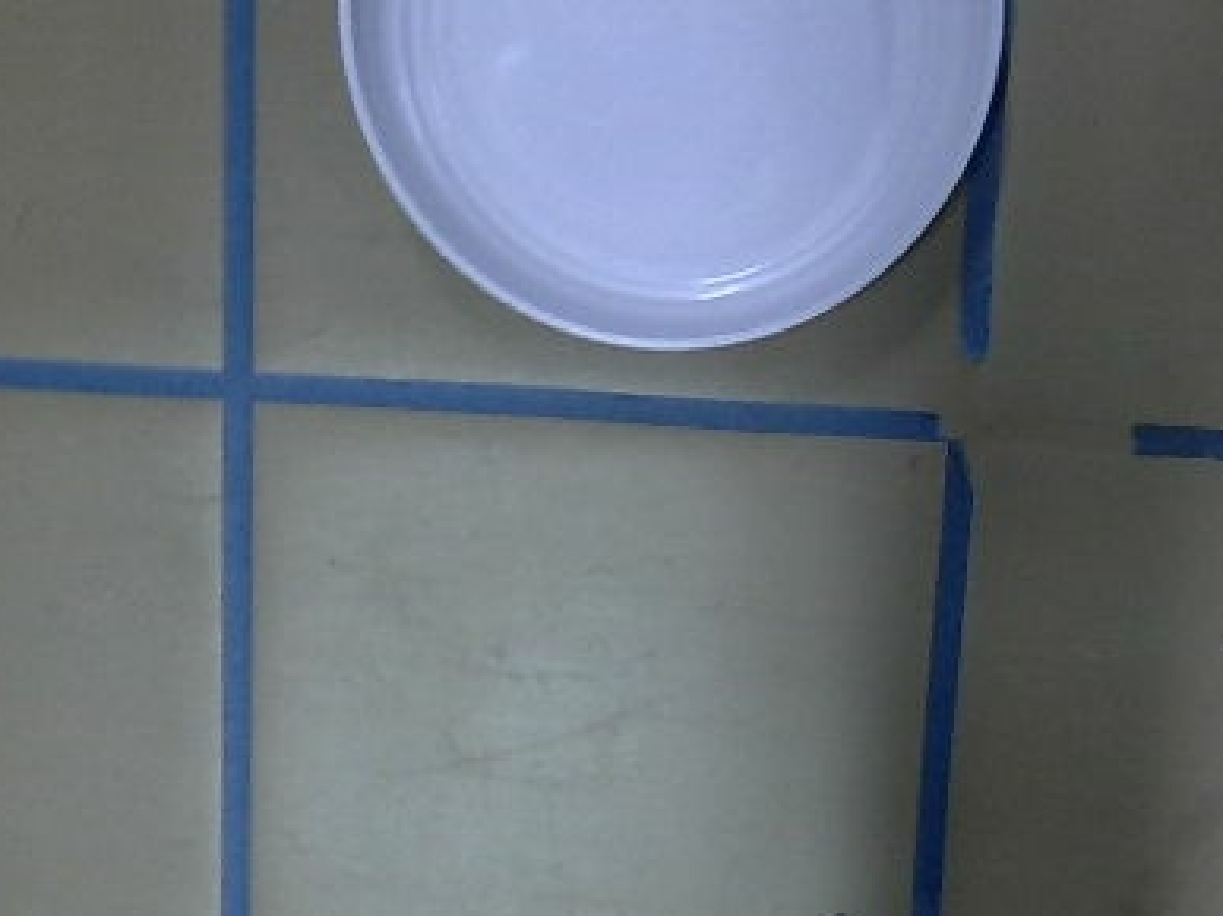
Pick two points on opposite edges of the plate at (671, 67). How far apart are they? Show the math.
Real size ≈ 19.8 cm
Edge pixels: (349, 86), (990, 86)
Apparent size = 990 − 349 = 641 px
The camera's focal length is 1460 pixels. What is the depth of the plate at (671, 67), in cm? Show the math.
Depth = focal length × real size / apparent size = 1460 × 19.8 / 641 = 45.1 cm
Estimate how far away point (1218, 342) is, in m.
0.48
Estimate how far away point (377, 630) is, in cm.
50.1
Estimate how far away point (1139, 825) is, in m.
0.51
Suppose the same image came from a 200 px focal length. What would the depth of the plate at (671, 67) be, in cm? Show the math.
Depth = focal length × real size / apparent size = 200 × 19.8 / 641 = 6.2 cm
